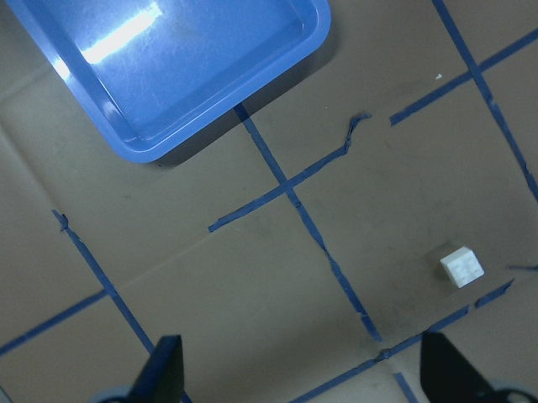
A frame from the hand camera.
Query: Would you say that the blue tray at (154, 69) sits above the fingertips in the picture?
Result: yes
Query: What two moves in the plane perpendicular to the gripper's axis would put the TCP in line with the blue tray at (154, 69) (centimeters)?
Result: 14.0 centimeters to the left and 17.2 centimeters up
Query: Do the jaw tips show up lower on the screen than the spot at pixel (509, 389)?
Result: no
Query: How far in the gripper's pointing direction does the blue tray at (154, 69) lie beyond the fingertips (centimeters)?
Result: 28.6 centimeters
